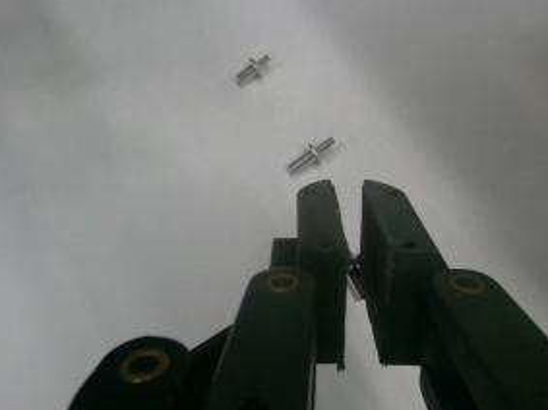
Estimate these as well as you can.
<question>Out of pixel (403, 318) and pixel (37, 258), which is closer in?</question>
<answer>Pixel (403, 318).</answer>
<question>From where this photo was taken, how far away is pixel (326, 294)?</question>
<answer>80 mm.</answer>
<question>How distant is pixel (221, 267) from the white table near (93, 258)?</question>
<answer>52 mm.</answer>
